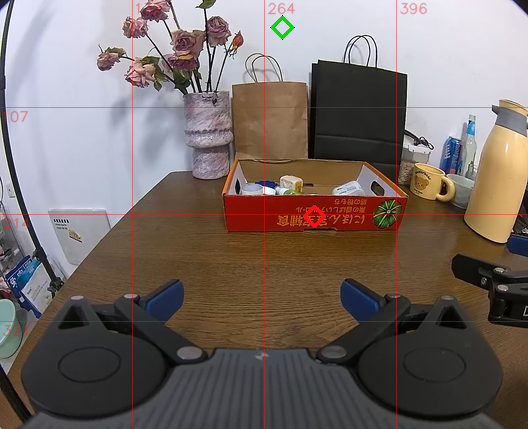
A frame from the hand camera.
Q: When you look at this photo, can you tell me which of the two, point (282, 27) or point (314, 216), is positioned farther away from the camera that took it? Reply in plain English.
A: Point (282, 27) is further away.
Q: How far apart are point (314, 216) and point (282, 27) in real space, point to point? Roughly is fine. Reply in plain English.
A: The distance is about 0.57 m.
